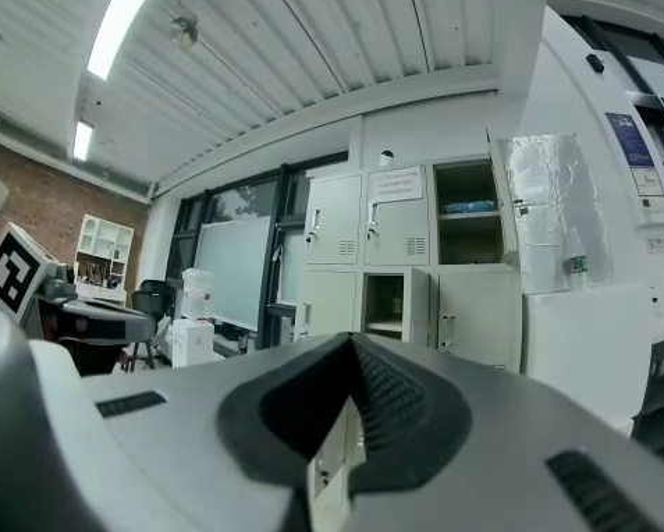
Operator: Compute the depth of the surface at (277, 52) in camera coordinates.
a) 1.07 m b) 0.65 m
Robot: a
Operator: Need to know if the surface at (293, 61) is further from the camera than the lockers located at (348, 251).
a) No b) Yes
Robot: b
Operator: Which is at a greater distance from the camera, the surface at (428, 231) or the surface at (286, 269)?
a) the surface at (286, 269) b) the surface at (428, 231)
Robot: a
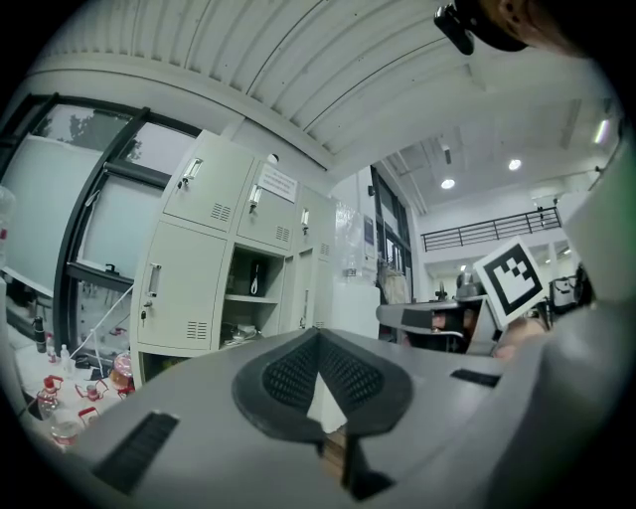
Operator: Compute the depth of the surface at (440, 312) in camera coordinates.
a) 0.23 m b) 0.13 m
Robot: b
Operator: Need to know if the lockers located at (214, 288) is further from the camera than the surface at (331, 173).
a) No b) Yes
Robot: a
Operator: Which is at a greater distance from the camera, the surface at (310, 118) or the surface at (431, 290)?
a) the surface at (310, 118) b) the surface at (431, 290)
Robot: b
